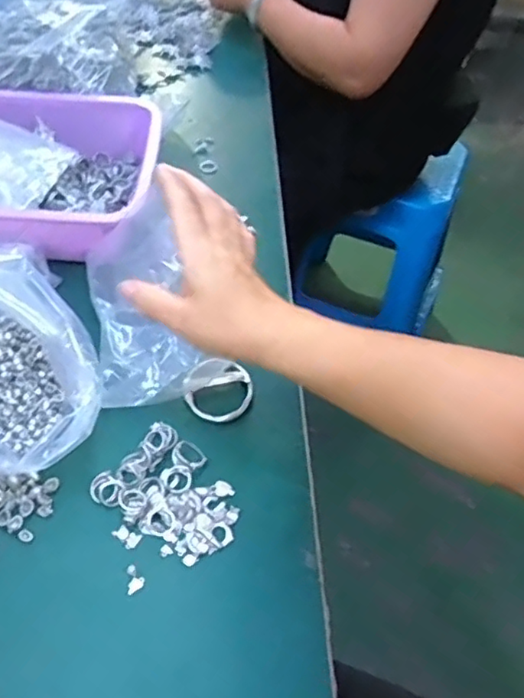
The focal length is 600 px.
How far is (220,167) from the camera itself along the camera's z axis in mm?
736

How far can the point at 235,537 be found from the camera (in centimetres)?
43.5

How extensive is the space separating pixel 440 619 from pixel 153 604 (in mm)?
858

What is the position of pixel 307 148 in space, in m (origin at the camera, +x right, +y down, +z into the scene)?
(0.064, -0.291, 0.909)

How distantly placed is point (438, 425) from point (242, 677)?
0.669 feet

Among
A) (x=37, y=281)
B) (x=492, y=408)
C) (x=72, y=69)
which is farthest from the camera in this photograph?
(x=72, y=69)

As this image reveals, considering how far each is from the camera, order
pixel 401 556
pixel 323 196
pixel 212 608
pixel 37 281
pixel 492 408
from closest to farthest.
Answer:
pixel 492 408
pixel 212 608
pixel 37 281
pixel 323 196
pixel 401 556

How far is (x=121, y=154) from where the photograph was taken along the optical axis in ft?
2.30

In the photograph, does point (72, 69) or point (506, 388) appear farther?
point (72, 69)

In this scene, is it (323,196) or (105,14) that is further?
(323,196)

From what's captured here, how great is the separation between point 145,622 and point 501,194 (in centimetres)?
155.1

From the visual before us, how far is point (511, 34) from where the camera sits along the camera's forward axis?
214.1cm

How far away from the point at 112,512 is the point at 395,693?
30.0cm

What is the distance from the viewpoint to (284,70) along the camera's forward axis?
0.93 m

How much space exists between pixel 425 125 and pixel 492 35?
1130 millimetres

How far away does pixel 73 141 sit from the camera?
0.70 meters

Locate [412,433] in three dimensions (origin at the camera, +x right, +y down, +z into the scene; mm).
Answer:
(95, 54, 385)

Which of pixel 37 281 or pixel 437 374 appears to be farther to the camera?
pixel 37 281

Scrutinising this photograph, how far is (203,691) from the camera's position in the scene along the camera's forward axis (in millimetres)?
366

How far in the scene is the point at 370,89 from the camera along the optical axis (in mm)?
875

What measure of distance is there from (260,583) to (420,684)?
79.0cm

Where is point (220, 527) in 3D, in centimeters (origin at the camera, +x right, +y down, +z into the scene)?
(-3.1, 13.3, 43.7)

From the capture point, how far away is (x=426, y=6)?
0.89 m
